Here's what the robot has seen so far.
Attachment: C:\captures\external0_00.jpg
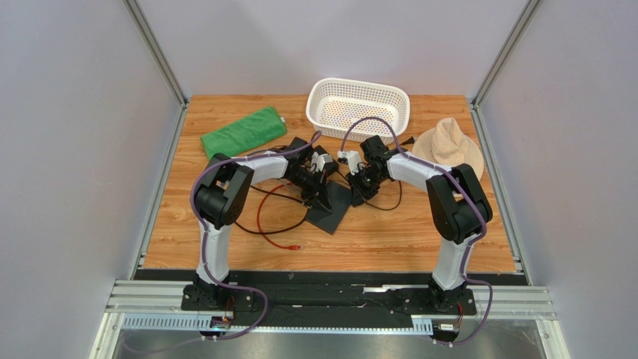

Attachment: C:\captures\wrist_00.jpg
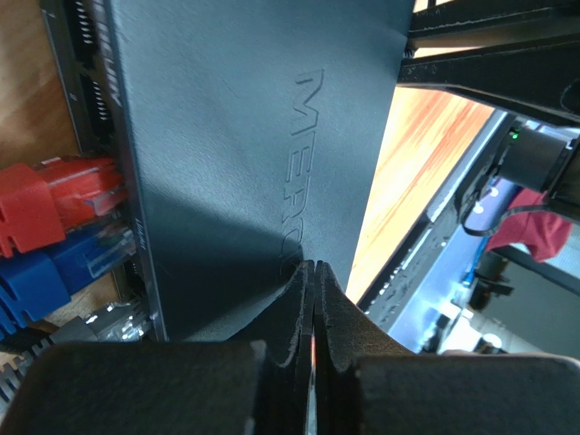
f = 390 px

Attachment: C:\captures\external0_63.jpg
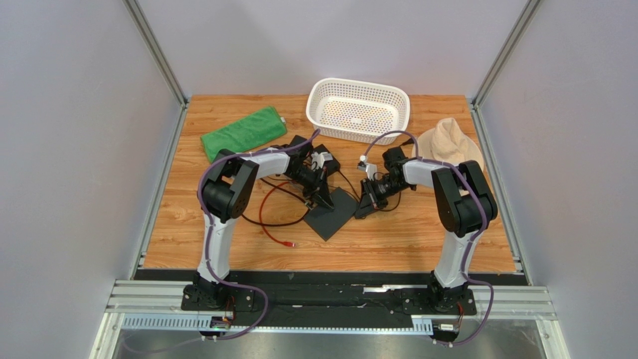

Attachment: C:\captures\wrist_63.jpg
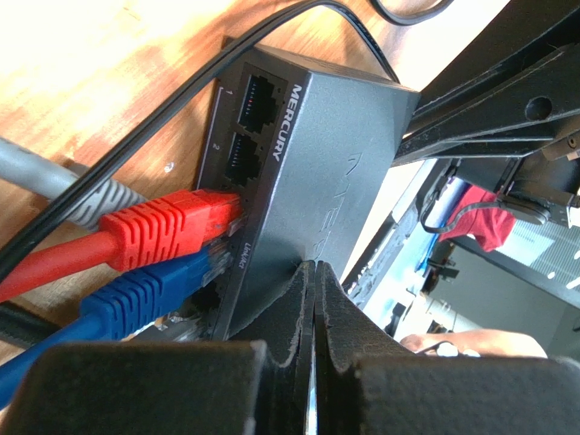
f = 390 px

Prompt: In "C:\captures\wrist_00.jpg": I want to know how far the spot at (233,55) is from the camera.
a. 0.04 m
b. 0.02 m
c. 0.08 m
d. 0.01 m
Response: c

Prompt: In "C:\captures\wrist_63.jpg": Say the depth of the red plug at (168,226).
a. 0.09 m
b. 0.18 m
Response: a

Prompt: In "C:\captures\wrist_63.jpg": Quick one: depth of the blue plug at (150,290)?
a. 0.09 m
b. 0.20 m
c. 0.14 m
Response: a

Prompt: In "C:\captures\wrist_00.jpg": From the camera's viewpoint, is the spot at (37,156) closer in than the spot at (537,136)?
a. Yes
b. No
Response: a

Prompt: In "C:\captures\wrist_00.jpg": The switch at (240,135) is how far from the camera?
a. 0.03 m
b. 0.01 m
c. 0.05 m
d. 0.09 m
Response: d

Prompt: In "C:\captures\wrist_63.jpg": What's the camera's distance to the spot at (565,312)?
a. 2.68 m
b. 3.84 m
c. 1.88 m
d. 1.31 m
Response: b

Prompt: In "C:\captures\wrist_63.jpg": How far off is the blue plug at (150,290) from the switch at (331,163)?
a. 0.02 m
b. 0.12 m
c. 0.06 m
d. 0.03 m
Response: c

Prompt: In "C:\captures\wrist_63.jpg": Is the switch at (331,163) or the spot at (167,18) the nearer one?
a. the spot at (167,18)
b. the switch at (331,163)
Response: a

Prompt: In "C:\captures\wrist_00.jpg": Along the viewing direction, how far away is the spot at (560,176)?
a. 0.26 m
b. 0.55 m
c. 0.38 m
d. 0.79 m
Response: c

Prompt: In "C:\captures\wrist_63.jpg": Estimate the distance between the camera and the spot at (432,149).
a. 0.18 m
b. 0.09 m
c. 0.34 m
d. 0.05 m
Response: a

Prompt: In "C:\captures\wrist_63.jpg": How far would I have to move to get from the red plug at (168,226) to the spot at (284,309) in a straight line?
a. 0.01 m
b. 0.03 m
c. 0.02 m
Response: b

